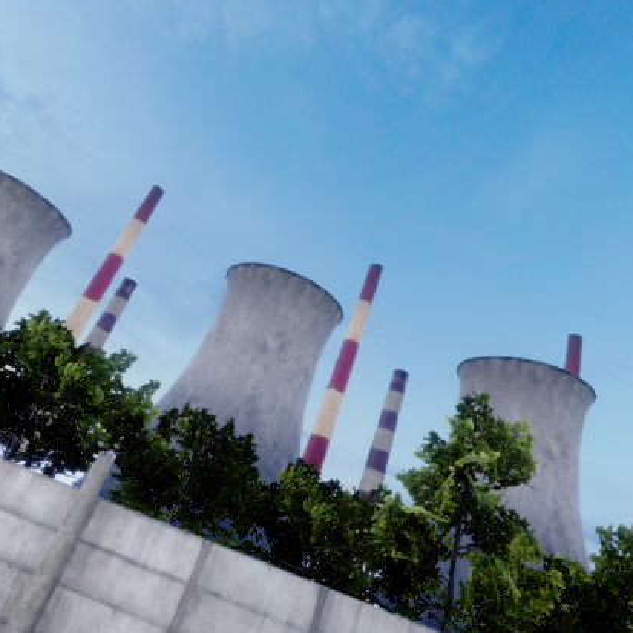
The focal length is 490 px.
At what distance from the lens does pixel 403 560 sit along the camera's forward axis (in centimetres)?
1506

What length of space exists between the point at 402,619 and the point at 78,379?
1289cm

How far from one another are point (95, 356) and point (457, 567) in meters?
71.2

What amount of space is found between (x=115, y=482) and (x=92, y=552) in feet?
213

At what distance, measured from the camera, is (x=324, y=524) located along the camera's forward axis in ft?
47.2

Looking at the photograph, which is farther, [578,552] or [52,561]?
[578,552]

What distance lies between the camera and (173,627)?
1118 centimetres

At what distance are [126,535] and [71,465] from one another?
7.72 metres

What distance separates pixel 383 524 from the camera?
15.9 metres

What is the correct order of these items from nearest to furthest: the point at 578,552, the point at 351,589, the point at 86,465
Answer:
the point at 351,589
the point at 86,465
the point at 578,552

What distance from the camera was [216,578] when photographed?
11645mm

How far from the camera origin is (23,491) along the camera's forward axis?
39.2ft

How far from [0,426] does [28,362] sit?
18.8 ft

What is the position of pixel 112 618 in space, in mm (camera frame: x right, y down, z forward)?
(-4454, 6574, 11178)

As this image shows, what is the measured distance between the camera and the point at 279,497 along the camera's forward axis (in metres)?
15.3

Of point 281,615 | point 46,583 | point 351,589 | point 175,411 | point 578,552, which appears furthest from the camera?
point 578,552

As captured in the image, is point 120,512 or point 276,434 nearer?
point 120,512

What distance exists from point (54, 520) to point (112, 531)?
138cm

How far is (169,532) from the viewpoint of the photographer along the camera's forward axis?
1189 centimetres

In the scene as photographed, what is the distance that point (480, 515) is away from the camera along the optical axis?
1499cm

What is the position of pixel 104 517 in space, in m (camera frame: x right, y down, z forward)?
(-4.98, 4.72, 11.88)

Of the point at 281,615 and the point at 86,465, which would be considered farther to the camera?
the point at 86,465

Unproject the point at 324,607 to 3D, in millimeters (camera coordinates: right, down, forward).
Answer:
(170, 6668, 11778)
